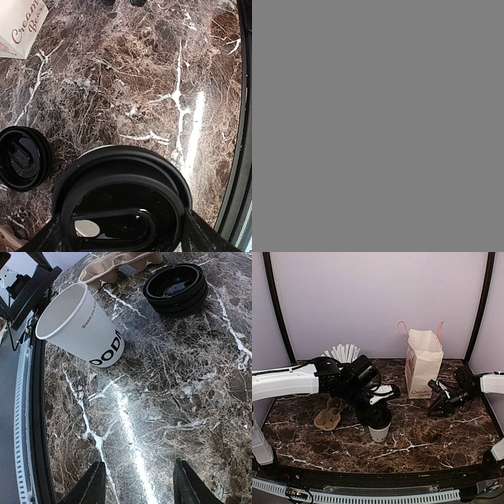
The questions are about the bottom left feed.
The arm's lateral step to align the jaws with the cup seen at <89, 331> is 0.059 m to the left.
In the pointing direction, the distance still to close between the jaws and the cup seen at <89, 331> is 0.140 m.
According to the wrist camera, the cup seen at <89, 331> sits relative to the claw's center line at 0.051 m up.
